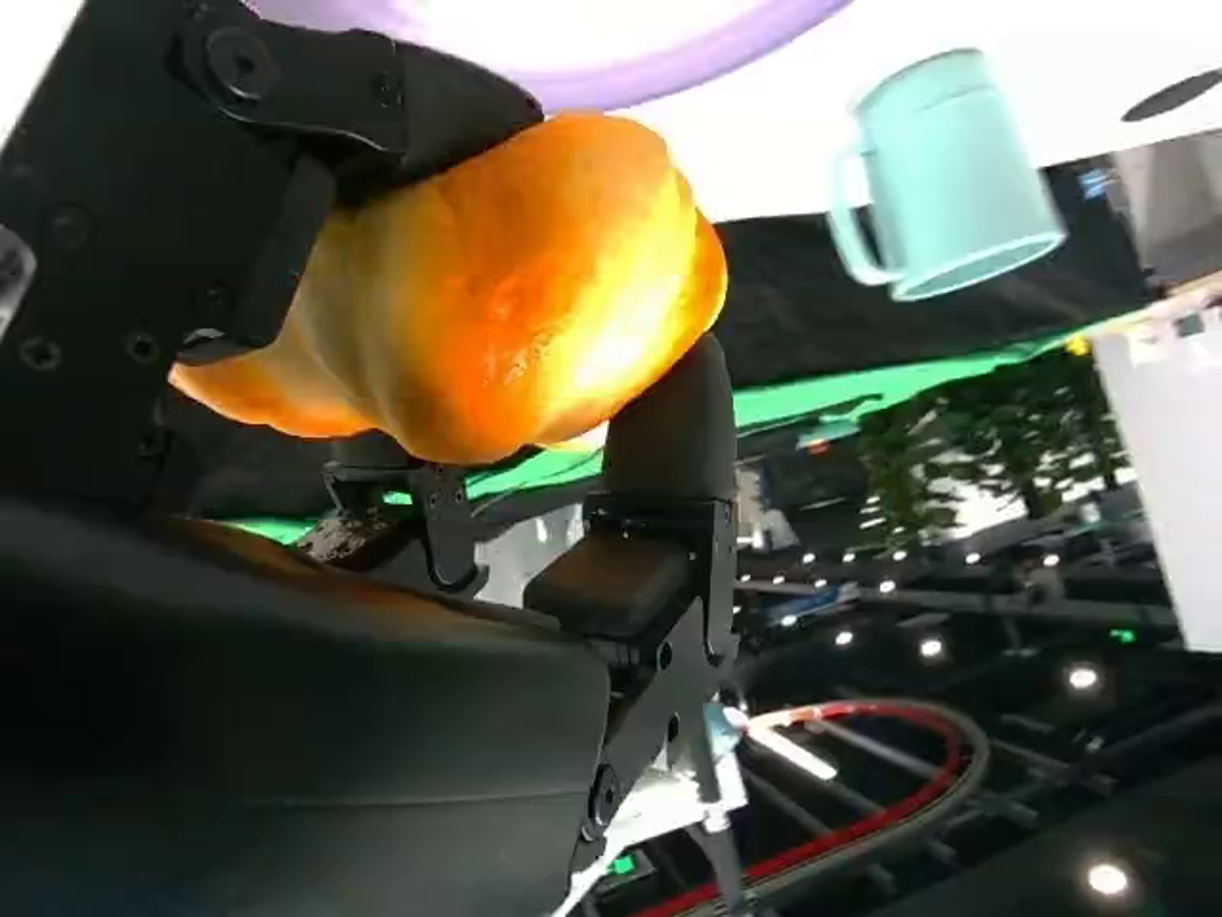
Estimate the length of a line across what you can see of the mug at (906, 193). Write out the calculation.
Real size ≈ 9.5 cm
Edges: (829, 229), (1023, 140)
Apparent size = sqrt((1023 - 829)^2 + (229 - 140)^2) = 213 px
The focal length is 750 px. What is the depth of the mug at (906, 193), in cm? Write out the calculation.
Distance = focal length * real size / apparent size = 750 * 9.5 / 213 = 33.5 cm
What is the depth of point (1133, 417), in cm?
211.2
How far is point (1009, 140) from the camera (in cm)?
33.7
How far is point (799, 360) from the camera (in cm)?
84.9
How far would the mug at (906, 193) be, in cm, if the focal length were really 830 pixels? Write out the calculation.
Distance = focal length * real size / apparent size = 830 * 9.5 / 213 = 37.0 cm
